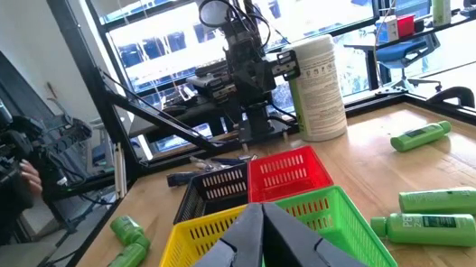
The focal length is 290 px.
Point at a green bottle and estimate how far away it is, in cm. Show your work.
Pixel: (424, 229)
Opposite edges: (424, 244), (425, 215)
Apparent size = √((425 - 424)² + (244 - 215)²) = 29 px
Real size ≈ 3.1 cm
Distance from the camera = focal length · real size / apparent size = 290 · 3.1 / 29 = 31.0 cm
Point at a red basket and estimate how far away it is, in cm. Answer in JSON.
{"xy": [286, 174], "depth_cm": 51.8}
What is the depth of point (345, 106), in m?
0.784
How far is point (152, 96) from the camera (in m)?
3.598
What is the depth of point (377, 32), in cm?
220.1
